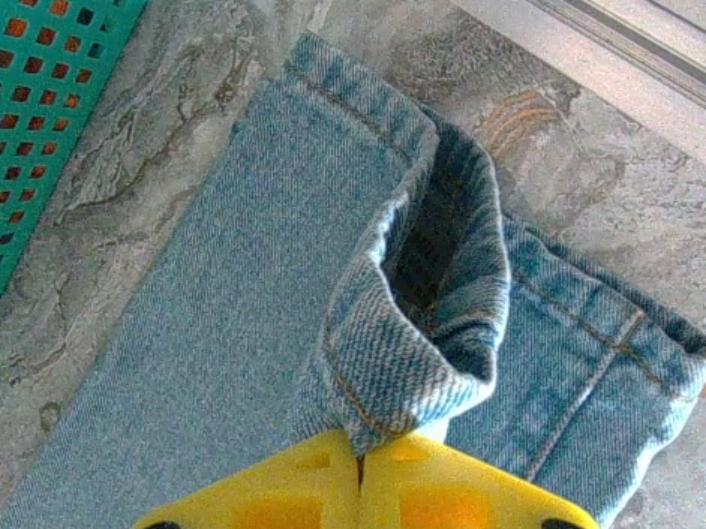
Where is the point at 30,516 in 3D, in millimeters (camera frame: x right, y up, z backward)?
(-143, -112, -263)

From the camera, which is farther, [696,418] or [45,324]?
[45,324]

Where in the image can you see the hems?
(471, 273)

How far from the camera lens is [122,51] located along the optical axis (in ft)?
0.778

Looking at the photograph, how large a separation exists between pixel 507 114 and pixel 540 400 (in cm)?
8.9

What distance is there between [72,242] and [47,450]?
92mm

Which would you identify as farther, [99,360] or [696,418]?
[99,360]

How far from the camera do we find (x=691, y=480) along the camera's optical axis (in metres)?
0.172

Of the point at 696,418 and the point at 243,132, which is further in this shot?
the point at 243,132

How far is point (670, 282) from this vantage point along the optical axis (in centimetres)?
17.1

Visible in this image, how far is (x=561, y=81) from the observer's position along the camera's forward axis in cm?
18.0

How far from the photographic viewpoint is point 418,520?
74mm

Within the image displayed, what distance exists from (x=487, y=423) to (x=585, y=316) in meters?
0.042

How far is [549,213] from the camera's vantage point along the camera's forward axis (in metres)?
0.182

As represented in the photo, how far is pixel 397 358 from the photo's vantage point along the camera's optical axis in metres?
0.088

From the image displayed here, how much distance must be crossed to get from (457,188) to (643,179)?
56 millimetres

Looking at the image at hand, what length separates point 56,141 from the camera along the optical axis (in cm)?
22.9

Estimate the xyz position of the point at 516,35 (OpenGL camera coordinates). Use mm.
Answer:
(52, 74, -184)
